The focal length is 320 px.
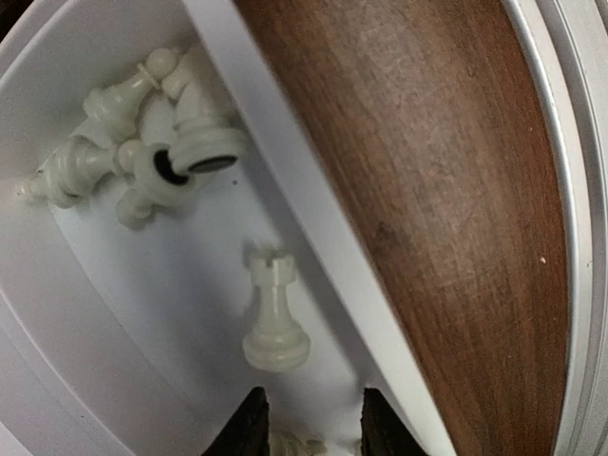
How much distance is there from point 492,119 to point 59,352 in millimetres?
134

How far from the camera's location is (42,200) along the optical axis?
73mm

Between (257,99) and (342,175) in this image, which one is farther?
(342,175)

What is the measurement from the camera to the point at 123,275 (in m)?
0.085

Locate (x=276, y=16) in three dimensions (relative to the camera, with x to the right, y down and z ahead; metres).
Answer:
(-0.009, -0.055, 0.066)

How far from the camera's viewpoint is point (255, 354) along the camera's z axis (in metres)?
0.075

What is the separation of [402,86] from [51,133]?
0.092m

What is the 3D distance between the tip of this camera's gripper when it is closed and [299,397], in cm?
0.7

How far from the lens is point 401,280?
88 mm

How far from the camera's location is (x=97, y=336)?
7.9 centimetres

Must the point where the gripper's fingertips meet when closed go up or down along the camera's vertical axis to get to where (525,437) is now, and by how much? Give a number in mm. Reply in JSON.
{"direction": "down", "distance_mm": 48}

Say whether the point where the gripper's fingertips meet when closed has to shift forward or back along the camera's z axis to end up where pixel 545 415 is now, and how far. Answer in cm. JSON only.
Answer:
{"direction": "forward", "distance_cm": 1.7}

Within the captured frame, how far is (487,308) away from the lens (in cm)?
9.0

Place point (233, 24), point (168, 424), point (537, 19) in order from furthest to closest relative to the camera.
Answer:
point (168, 424)
point (537, 19)
point (233, 24)

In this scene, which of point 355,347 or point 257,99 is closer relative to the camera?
point 257,99

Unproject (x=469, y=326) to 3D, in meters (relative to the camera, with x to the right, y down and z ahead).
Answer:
(0.051, 0.029, 0.092)

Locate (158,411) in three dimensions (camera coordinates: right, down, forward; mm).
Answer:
(-51, 58, 87)

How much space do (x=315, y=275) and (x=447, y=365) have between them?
59mm

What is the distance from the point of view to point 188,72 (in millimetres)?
61

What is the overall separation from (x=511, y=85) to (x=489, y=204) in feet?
0.115

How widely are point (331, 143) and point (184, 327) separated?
68 mm

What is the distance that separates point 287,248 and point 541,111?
0.273ft

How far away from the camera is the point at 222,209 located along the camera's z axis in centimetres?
7.8

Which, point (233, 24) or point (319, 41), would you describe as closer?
point (233, 24)

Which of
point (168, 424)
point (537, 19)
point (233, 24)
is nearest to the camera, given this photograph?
point (233, 24)

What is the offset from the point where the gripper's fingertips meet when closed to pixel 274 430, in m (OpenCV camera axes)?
(-0.015, 0.019, 0.010)

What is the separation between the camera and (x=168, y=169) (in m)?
0.065
